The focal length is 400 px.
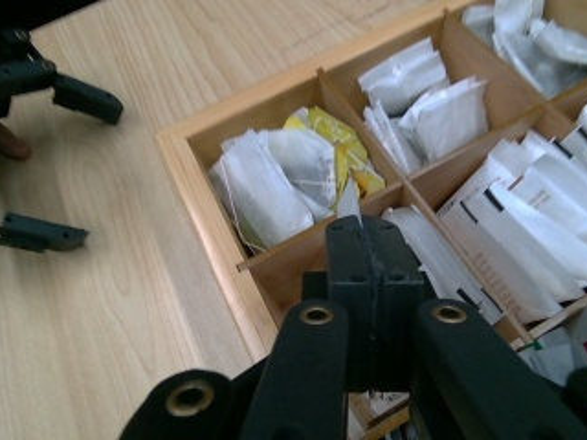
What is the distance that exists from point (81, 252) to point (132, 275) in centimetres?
4.0

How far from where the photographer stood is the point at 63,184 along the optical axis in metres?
0.279

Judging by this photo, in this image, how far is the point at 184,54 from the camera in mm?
316

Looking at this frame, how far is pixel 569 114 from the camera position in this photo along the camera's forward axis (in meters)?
0.161

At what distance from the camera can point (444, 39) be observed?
7.52 inches

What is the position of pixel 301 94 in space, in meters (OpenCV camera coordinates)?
(0.004, -0.058, 0.185)

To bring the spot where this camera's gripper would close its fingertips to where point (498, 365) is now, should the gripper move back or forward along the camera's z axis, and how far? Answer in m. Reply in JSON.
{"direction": "back", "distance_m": 0.055}

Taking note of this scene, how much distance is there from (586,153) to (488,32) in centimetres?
8.1

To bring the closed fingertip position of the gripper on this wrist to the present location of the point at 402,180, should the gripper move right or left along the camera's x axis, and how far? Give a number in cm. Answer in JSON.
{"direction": "right", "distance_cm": 2.4}

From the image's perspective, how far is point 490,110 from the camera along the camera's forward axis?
7.14 inches

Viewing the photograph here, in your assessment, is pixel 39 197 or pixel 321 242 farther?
pixel 39 197

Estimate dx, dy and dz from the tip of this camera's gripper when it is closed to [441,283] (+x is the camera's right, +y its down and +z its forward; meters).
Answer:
(0.036, 0.017, 0.031)

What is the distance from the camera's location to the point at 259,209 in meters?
0.170

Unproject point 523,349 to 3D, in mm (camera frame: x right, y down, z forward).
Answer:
(71, 40, 118)

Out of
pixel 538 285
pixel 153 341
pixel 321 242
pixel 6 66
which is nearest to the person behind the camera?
pixel 538 285

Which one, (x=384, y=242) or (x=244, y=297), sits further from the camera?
(x=244, y=297)

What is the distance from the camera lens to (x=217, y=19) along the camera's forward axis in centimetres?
32.8

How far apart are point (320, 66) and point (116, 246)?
0.529 ft

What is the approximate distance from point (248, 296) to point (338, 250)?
0.057 meters

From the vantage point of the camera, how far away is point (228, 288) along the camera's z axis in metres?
0.145

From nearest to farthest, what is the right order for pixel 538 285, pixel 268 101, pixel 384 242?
pixel 384 242
pixel 538 285
pixel 268 101

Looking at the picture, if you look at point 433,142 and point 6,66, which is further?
point 6,66

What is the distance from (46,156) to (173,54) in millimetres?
119

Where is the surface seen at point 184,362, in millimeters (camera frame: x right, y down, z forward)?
(-56, 74, 211)

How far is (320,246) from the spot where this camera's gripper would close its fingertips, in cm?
4.7

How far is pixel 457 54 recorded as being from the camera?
7.39 inches

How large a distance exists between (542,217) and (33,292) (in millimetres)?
268
